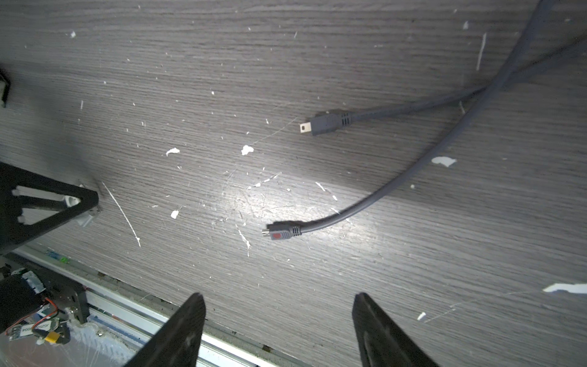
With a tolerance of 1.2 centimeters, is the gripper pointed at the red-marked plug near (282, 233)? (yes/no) no
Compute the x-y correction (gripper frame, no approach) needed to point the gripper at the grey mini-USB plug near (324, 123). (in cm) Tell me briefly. It needs 2.7 centimeters right and 6.1 centimeters up.
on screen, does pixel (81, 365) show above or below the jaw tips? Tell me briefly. Pixel (81, 365) appears below the jaw tips in the image.
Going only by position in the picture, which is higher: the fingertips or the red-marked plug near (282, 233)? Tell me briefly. In the picture, the red-marked plug near (282, 233) appears higher than the fingertips.
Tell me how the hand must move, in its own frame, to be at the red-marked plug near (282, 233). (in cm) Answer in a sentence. It's 0.2 centimeters left, 2.2 centimeters down and 7.4 centimeters forward in the gripper's frame.
